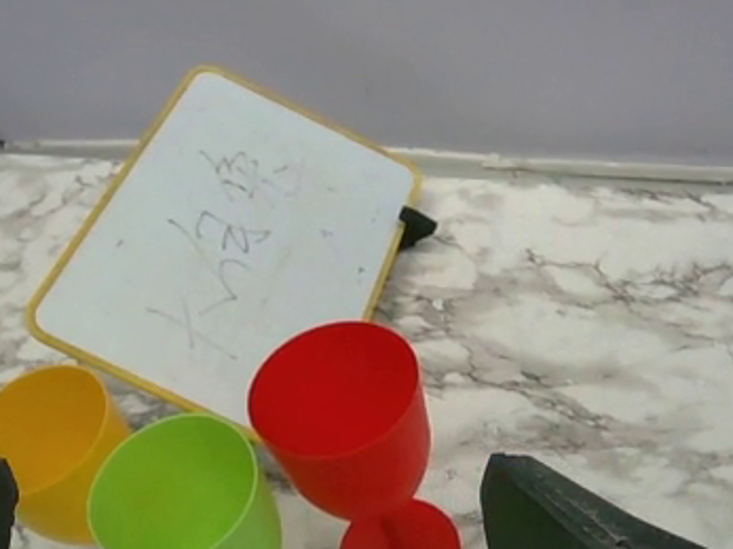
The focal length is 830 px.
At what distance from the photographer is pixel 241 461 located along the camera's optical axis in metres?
0.39

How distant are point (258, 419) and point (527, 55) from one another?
0.41 metres

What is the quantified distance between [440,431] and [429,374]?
50 mm

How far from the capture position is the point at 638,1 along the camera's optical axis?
62.4 cm

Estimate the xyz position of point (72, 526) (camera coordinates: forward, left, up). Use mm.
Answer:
(414, 154, -132)

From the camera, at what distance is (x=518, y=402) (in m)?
0.56

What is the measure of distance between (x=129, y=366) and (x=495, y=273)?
289 mm

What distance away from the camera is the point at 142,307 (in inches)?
21.61

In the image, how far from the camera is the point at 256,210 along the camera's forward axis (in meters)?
0.63

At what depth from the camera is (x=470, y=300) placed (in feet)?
2.09

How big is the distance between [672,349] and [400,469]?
265mm

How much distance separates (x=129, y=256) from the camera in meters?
0.57

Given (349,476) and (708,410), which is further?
(708,410)

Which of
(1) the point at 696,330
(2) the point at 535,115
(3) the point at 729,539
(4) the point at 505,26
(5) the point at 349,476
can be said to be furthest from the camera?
(2) the point at 535,115

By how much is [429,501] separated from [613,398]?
0.454 feet

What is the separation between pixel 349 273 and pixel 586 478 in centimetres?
22.6

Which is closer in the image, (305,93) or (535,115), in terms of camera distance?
(535,115)

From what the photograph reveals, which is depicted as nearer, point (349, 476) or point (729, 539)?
point (349, 476)

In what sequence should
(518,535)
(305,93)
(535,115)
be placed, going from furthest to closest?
(305,93)
(535,115)
(518,535)

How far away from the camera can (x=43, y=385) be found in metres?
0.44

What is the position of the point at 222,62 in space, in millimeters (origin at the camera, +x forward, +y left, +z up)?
(796, 136, 198)

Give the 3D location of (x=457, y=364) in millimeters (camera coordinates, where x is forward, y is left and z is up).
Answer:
(598, -64, -65)

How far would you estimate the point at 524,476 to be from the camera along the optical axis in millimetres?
128
